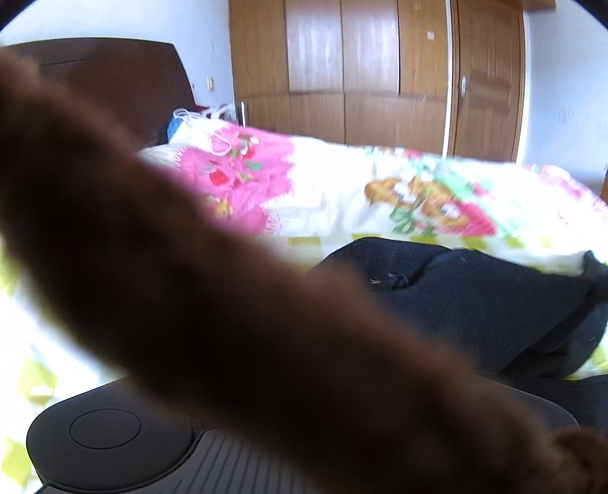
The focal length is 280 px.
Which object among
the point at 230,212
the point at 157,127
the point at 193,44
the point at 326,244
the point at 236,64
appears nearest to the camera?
the point at 326,244

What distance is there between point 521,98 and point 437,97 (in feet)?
4.658

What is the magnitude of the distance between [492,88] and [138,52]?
3.055m

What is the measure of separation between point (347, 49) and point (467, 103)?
1428mm

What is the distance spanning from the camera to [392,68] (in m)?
1.696

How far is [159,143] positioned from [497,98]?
121.65 inches

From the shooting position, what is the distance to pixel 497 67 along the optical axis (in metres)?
1.891

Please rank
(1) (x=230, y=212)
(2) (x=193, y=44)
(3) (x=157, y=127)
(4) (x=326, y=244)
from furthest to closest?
(2) (x=193, y=44), (3) (x=157, y=127), (1) (x=230, y=212), (4) (x=326, y=244)

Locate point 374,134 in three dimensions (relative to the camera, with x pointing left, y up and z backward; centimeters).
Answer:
(-53.0, 100.6, -201.6)

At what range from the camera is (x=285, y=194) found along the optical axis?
654 mm

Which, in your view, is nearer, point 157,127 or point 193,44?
point 157,127

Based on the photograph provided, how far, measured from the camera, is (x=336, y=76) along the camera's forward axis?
1.771m

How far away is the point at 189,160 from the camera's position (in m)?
0.618

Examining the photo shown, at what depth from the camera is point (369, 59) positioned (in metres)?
1.667

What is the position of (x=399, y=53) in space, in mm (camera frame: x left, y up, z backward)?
(-694, 1571, -1612)

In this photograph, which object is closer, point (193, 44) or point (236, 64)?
point (193, 44)

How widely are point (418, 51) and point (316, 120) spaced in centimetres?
100.9

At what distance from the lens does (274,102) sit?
1.916m

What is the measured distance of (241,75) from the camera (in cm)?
179.0

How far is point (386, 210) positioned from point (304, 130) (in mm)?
1699

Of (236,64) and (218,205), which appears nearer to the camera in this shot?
(218,205)

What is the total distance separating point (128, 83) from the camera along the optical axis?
25.88 inches

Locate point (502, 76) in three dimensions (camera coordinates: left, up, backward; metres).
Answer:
(-2.051, 1.948, -1.938)
